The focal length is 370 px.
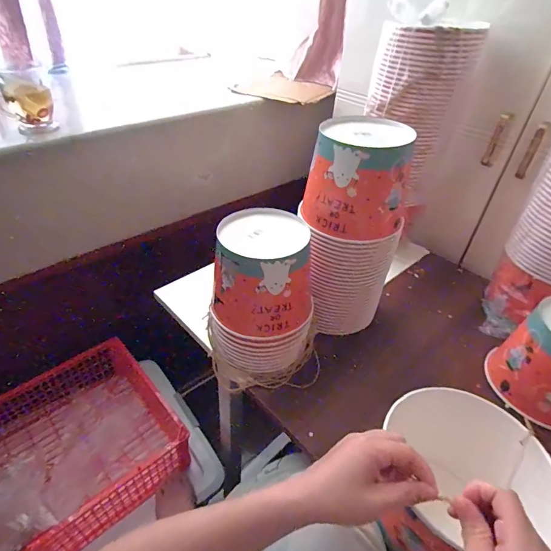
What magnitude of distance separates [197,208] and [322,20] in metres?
0.695

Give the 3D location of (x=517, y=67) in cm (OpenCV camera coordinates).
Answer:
(49.5, -42.7, 80.1)

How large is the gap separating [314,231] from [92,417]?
33.51 inches

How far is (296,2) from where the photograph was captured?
80.81 inches

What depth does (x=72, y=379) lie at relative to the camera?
3.310 ft

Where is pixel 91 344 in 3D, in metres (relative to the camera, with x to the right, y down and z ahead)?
(-0.531, 0.200, 1.027)

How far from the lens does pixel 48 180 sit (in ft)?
2.541

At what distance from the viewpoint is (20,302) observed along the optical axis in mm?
857

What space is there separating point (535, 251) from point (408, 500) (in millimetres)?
505

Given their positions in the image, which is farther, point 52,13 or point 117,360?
point 52,13

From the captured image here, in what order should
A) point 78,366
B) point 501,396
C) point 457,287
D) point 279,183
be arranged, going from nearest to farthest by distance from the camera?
point 501,396
point 457,287
point 78,366
point 279,183

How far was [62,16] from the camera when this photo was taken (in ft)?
4.590

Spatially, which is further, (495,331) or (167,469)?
(167,469)

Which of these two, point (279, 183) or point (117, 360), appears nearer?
point (117, 360)

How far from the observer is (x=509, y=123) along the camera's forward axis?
2.501ft

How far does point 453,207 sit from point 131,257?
2.767 ft

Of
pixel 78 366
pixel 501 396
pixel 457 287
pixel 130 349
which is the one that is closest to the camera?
pixel 501 396

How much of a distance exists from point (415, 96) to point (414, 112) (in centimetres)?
2.8

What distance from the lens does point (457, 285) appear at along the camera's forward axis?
0.865 meters

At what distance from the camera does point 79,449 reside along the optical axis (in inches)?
35.54

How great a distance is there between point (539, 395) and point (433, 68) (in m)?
0.546

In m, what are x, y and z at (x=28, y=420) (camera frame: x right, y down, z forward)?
(-0.671, 0.395, 0.955)

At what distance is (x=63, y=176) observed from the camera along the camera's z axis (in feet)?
2.631
